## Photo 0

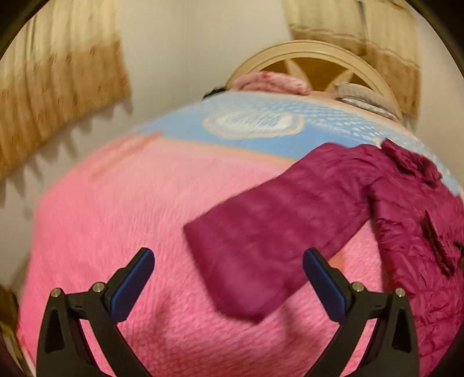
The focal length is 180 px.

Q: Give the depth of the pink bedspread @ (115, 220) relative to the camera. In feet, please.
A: approximately 0.7 ft
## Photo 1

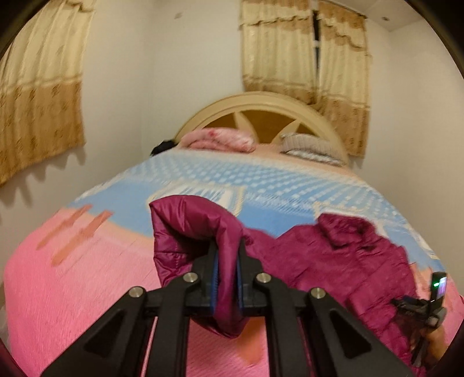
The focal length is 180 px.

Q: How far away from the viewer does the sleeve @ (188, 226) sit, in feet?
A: approximately 0.4 ft
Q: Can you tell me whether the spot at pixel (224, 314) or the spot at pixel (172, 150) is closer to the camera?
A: the spot at pixel (224, 314)
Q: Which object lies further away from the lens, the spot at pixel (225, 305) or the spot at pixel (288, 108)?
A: the spot at pixel (288, 108)
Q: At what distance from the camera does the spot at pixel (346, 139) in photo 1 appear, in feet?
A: approximately 4.9 ft
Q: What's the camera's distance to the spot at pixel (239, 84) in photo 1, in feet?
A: approximately 5.1 ft
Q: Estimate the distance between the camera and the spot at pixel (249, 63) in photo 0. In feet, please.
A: approximately 4.8 ft
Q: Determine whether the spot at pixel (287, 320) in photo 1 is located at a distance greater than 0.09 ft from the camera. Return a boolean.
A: true
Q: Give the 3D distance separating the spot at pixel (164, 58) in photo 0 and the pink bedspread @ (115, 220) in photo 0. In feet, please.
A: approximately 6.1 ft
